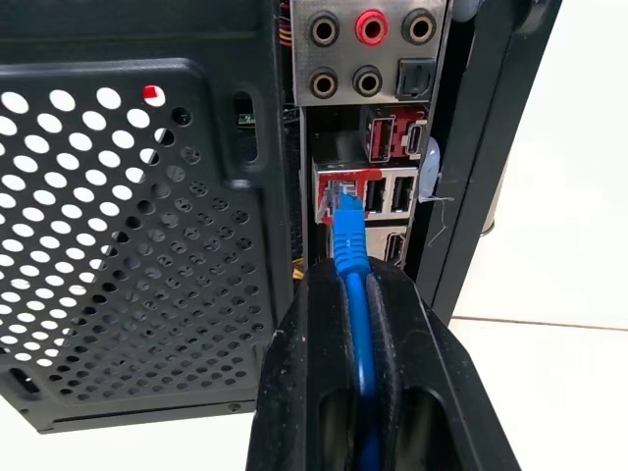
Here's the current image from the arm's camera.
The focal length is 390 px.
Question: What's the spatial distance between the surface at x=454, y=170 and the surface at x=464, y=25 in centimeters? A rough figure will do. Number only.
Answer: 4

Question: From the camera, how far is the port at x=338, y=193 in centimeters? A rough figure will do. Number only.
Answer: 11

